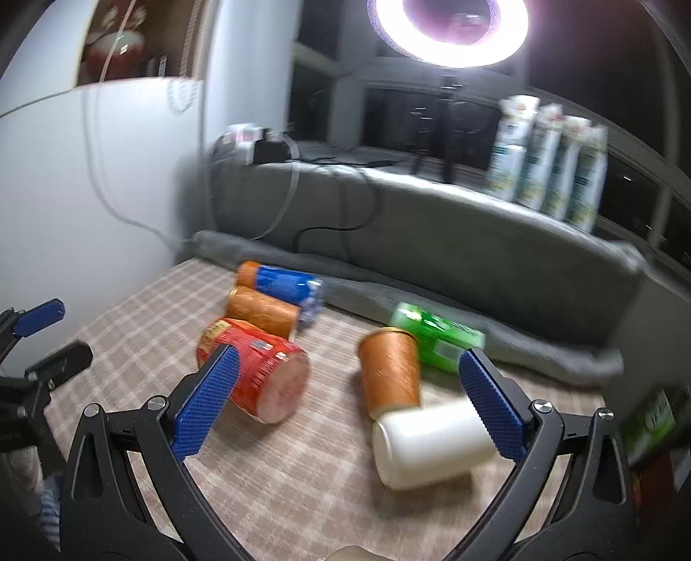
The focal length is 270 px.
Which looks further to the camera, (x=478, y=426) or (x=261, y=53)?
(x=261, y=53)

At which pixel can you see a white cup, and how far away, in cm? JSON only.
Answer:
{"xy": [432, 442], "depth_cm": 16.1}

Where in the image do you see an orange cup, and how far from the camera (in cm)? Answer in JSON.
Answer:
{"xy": [388, 367], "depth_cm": 24.1}

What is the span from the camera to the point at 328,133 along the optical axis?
1051mm

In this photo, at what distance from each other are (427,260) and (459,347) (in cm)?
14.2

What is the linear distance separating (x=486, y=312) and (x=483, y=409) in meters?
0.324

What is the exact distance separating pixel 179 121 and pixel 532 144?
0.714m

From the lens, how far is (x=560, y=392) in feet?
0.849

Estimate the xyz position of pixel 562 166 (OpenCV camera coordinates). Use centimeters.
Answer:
(41.5, -20.4, 35.5)

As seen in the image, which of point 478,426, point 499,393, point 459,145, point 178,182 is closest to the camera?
point 499,393

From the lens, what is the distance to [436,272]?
1.234 ft

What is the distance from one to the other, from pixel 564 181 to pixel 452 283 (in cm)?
32.4

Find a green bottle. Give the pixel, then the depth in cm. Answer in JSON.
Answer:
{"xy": [436, 340], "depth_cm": 29.0}

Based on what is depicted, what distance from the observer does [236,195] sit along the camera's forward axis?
486 mm

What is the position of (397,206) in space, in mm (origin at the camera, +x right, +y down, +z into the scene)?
(71, -93, 362)

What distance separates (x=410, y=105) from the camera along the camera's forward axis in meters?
0.962

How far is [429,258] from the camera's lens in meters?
0.372

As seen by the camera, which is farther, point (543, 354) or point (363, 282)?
point (363, 282)

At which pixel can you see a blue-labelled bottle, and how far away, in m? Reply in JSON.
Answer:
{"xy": [281, 283], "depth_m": 0.354}

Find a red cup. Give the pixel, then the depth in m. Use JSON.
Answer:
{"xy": [255, 370], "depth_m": 0.195}

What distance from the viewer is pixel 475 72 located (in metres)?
0.737

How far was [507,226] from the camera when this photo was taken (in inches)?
12.00
